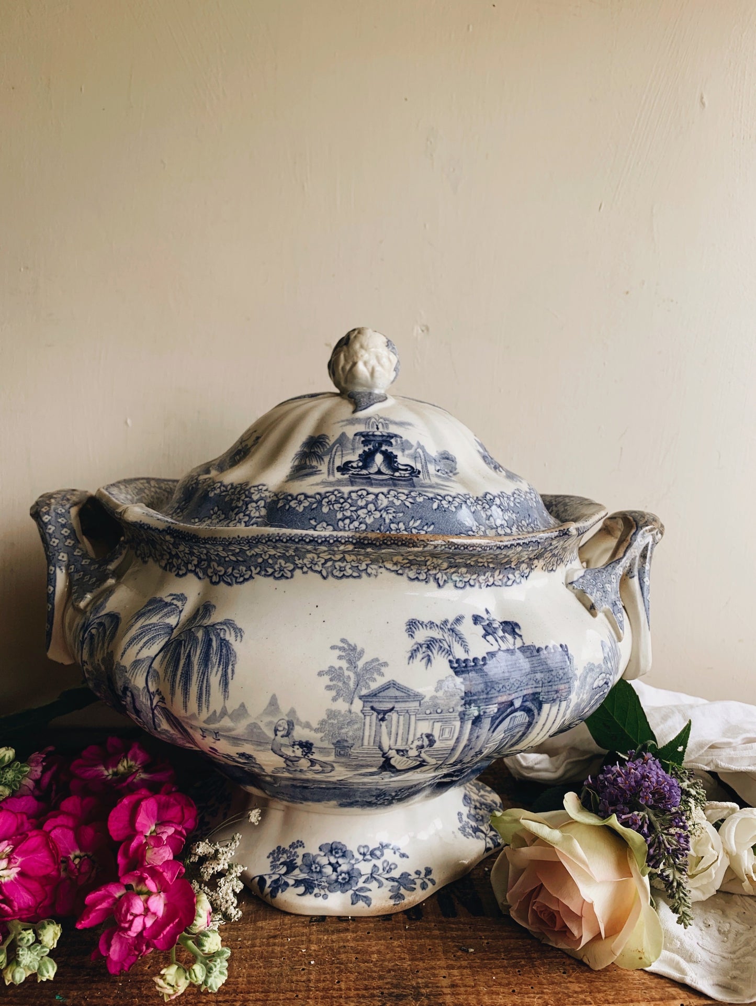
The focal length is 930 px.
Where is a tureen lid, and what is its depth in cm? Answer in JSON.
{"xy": [361, 464], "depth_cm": 48.1}
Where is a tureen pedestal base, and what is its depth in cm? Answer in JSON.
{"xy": [361, 850], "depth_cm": 51.1}
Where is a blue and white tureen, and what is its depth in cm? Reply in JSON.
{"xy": [349, 630], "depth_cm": 43.9}
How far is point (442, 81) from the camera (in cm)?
67.9
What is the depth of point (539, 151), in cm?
69.1
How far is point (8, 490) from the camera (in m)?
0.681
